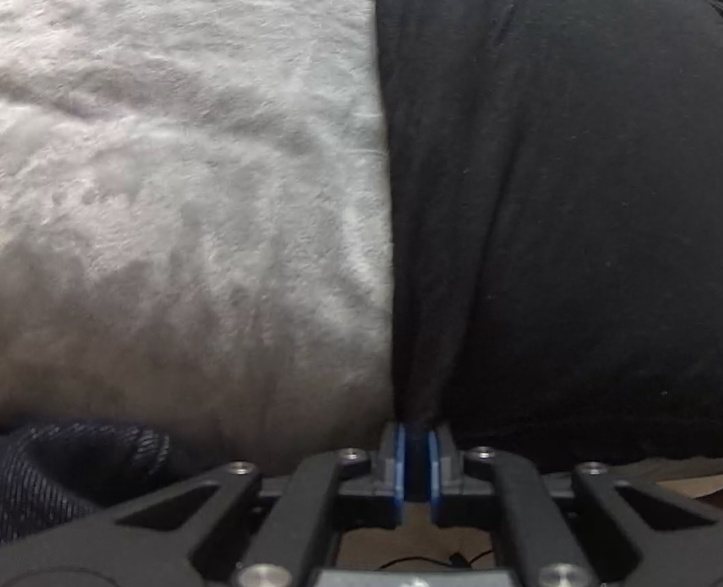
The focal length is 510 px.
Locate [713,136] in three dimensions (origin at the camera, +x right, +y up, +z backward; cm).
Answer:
(23.1, 10.8, -27.0)

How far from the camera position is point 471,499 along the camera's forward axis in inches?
3.66

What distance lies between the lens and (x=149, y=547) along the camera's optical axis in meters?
0.064

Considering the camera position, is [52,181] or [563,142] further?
[563,142]

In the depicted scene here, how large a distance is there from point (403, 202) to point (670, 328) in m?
0.130

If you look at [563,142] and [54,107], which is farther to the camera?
[563,142]

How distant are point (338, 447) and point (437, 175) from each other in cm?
10.2

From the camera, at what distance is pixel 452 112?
0.652 ft

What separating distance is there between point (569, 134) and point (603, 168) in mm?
23

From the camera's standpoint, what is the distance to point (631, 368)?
0.594 ft

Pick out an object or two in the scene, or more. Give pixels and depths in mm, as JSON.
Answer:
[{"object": "shirt", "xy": [558, 170], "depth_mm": 205}, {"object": "blanket", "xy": [114, 136], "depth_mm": 156}]

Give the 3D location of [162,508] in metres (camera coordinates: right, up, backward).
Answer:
(-0.036, -0.037, -0.079)

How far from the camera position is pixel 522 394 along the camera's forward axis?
0.165 metres

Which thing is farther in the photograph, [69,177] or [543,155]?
[543,155]

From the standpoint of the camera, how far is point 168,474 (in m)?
0.129

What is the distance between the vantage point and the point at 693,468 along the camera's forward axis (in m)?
0.202

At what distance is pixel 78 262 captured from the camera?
0.451 feet

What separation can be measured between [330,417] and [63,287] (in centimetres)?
9.0
